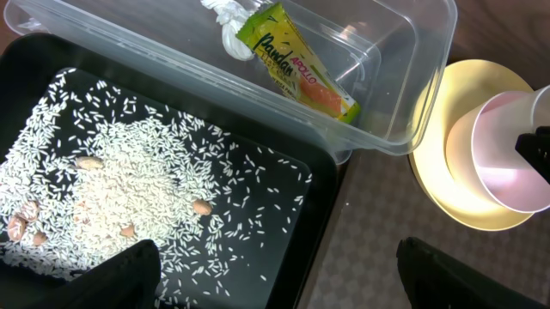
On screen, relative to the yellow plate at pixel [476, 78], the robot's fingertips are lower.
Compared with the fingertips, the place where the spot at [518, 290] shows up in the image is lower.
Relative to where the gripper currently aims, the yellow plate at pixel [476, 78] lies 9 inches to the right and 0 inches up.
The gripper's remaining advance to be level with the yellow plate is 10 inches.
